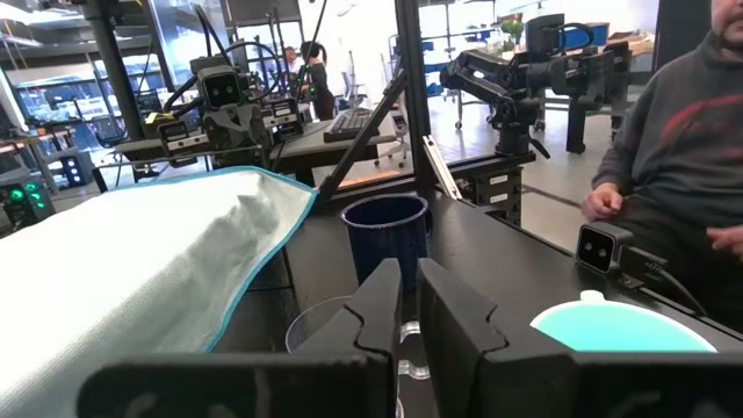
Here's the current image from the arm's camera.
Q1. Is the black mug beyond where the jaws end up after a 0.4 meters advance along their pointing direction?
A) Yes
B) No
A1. B) No

